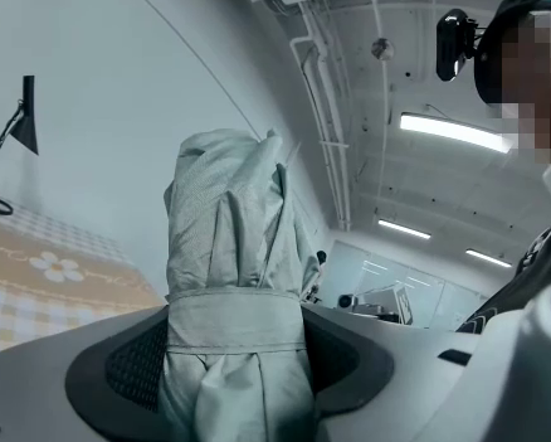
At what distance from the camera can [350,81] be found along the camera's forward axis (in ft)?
7.494

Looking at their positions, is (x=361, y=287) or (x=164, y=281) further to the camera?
(x=361, y=287)

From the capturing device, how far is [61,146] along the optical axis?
0.525m

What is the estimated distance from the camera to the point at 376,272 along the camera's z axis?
4824 millimetres

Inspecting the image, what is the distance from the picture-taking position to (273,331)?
0.087 m

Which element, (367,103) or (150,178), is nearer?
(150,178)

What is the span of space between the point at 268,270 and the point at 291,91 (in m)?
2.673

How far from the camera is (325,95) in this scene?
181.7cm

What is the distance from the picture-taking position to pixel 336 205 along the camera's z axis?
4.251 metres

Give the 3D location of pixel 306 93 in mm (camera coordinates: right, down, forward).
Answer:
(524, -1851, 2507)

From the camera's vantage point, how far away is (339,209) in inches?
171.77

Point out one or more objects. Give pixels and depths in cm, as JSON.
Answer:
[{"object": "umbrella", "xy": [239, 301], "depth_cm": 8.7}]

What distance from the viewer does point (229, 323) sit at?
0.271 feet

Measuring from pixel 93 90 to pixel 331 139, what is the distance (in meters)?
2.524

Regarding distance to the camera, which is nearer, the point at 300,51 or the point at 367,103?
the point at 300,51

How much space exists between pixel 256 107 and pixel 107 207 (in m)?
1.604

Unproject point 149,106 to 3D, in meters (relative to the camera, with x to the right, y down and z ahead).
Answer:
(-0.744, -0.711, 0.872)

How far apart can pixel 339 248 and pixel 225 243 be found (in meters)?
5.643
